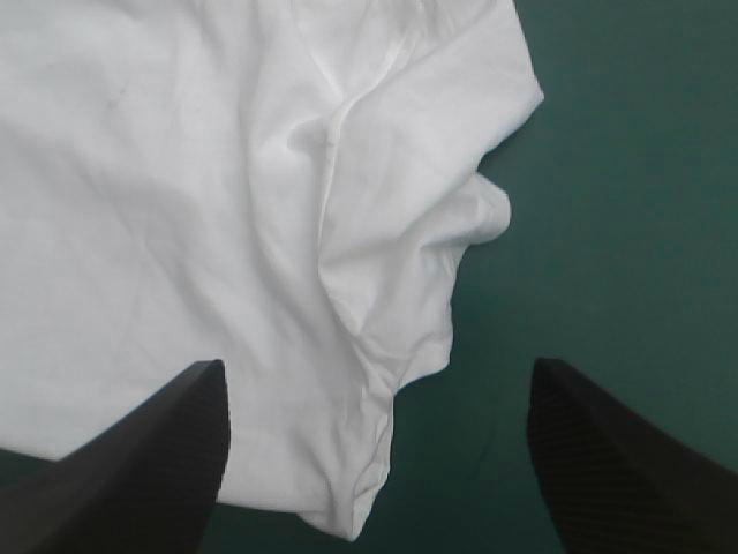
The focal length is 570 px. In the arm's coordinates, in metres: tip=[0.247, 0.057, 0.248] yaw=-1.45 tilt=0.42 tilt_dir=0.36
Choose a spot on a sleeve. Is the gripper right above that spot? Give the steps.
Sleeve: pixel (408, 201)
Where the gripper would land: (401, 332)
Offset right in the picture ~ 0.002 m
Offset up in the picture ~ 0.066 m
Picture right, in the arm's axes = (cos(yaw), sin(yaw)) = (cos(-1.45), sin(-1.45)) = (0.121, -0.993)
Picture up, in the arm's axes = (-sin(yaw), cos(yaw)) = (0.993, 0.121)
Move = offset right * picture right + offset up * picture up = 0.002 * (0.121, -0.993) + 0.066 * (0.993, 0.121) = (0.066, 0.006) m
Goal = tip + move = (0.247, 0.057) + (0.066, 0.006) = (0.313, 0.063) m
Length of the move = sqrt(0.066**2 + 0.006**2) = 0.066 m
Lined up (within 0.02 m)? 0.066 >= 0.02, so no
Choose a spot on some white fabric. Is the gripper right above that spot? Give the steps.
White fabric: pixel (239, 181)
Where the gripper would land: (401, 332)
Offset right in the picture ~ -0.086 m
Offset up in the picture ~ 0.074 m
Picture right, in the arm's axes = (cos(yaw), sin(yaw)) = (cos(-1.45), sin(-1.45)) = (0.121, -0.993)
Picture up, in the arm's axes = (-sin(yaw), cos(yaw)) = (0.993, 0.121)
Move = offset right * picture right + offset up * picture up = -0.086 * (0.121, -0.993) + 0.074 * (0.993, 0.121) = (0.063, 0.094) m
Goal = tip + move = (0.247, 0.057) + (0.063, 0.094) = (0.310, 0.151) m
Length of the move = sqrt(0.063**2 + 0.094**2) = 0.113 m
Lined up (within 0.02 m)? 0.113 >= 0.02, so no
